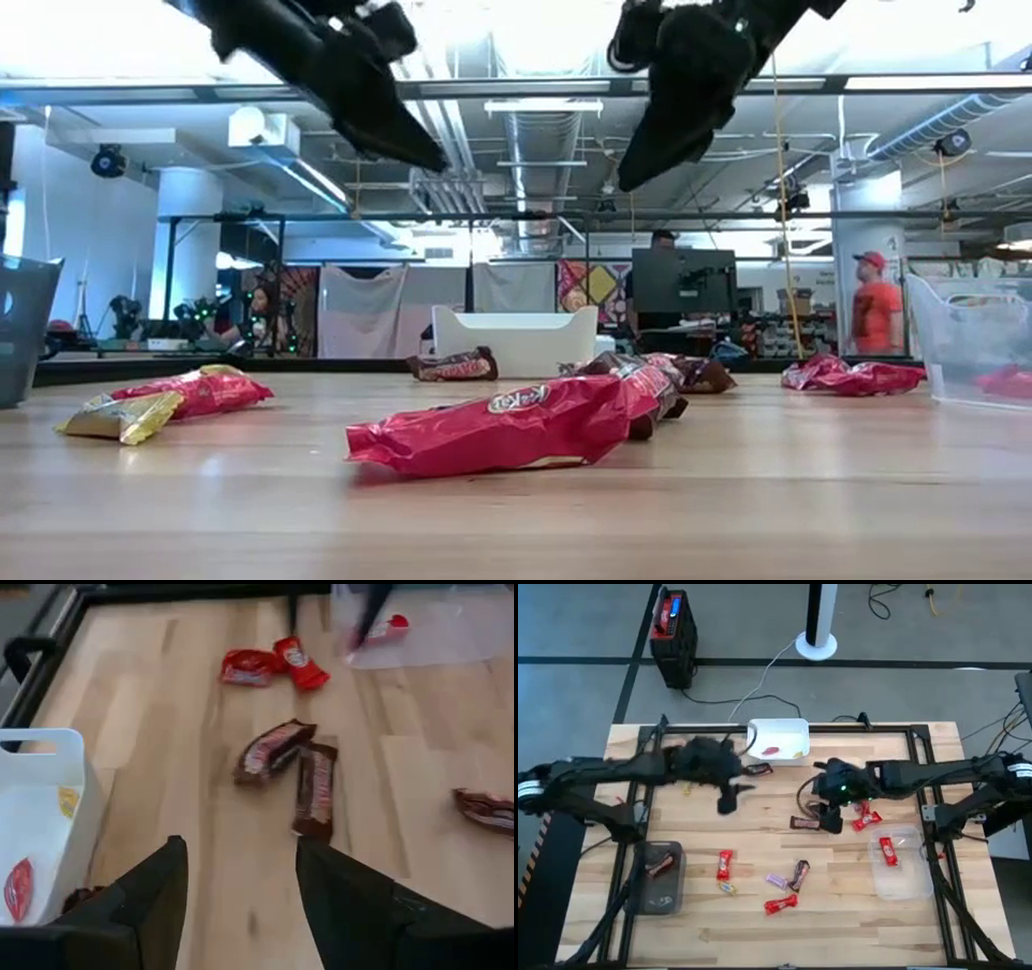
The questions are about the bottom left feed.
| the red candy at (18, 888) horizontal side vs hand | Left. |
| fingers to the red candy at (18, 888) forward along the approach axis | 6.4 inches. |
